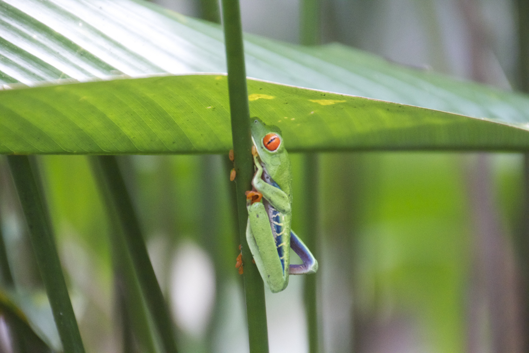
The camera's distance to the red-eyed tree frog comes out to 13 cm.
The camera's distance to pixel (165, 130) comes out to 11 cm.
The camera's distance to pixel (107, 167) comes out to 16 cm.
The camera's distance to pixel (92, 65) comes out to 12 cm.
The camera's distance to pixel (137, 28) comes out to 13 cm.
